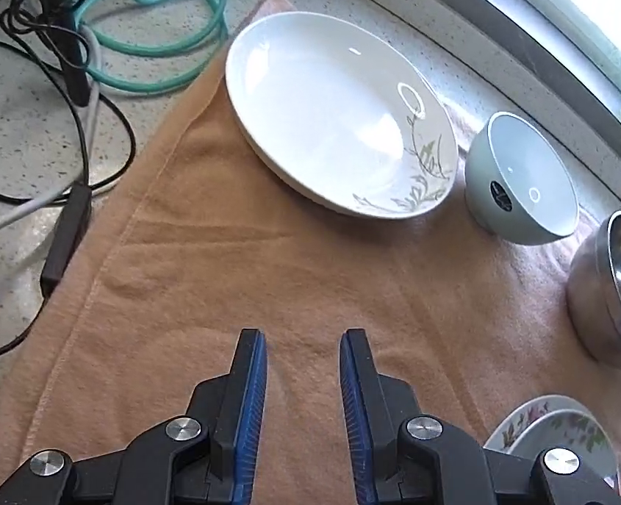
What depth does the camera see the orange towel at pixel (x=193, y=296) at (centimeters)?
23.3

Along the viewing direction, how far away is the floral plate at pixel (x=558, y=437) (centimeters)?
27.0

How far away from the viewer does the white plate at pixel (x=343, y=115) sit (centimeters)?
32.4

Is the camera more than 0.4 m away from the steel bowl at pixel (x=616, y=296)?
no

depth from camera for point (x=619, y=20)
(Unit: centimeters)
49.7

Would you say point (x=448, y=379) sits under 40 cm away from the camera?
yes

